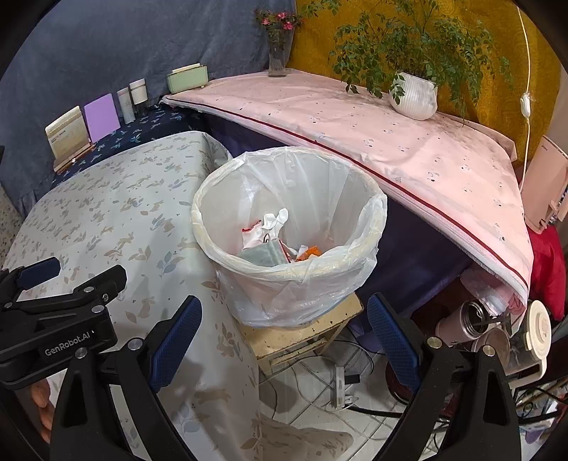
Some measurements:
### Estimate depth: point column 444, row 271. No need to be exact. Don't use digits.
four hundred fifteen millimetres

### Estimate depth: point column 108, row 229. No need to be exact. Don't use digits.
two hundred fifty millimetres

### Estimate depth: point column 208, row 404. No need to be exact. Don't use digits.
one hundred twenty-nine millimetres

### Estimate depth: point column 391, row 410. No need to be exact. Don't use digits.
six hundred six millimetres

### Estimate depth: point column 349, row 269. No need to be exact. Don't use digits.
two hundred millimetres

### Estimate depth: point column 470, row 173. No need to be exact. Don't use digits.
three hundred thirteen millimetres

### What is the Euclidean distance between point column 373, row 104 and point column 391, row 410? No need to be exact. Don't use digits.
one thousand one hundred twenty-nine millimetres

